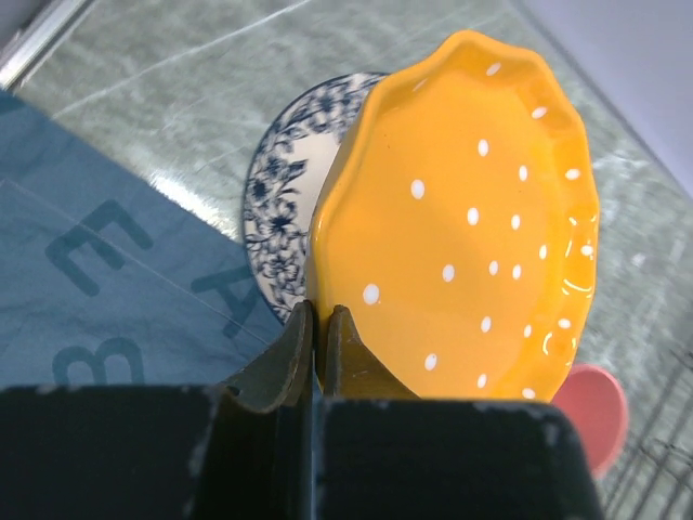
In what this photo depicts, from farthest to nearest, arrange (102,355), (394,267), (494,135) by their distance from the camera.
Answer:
(102,355)
(494,135)
(394,267)

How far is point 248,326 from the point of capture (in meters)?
0.31

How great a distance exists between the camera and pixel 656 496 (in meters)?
0.44

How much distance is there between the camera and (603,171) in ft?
1.36

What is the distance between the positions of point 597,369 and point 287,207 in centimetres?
23.8

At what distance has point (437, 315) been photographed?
0.19 m

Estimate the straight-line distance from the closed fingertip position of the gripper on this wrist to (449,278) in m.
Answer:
0.07

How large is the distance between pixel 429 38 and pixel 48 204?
318 millimetres

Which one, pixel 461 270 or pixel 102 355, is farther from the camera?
pixel 102 355

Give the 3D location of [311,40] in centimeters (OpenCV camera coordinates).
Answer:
(-2.6, -17.3, 32.8)

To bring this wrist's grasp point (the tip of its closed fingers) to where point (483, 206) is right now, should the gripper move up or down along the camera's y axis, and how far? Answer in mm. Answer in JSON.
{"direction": "up", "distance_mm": 44}

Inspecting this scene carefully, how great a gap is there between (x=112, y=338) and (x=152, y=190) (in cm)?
10.5

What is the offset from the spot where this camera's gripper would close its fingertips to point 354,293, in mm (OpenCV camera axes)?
(9, -6, 10)

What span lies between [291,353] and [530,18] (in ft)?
1.38

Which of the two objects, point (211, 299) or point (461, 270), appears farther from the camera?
point (211, 299)

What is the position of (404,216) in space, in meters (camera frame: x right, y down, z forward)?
(0.024, -0.019, 0.170)

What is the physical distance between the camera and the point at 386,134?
161mm

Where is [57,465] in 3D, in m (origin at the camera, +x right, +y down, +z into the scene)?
(-0.021, 0.015, 0.030)

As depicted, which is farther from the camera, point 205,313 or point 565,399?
point 565,399

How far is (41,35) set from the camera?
27.7 cm

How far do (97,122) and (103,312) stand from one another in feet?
0.42

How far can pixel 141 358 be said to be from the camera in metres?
0.29

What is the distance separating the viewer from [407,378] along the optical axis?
0.18m

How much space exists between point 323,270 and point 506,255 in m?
0.11

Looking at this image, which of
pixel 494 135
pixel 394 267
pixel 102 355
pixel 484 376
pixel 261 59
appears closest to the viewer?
pixel 394 267

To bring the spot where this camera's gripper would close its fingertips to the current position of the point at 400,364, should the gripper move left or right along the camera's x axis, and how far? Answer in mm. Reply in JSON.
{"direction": "right", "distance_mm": 29}

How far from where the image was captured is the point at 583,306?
0.24m
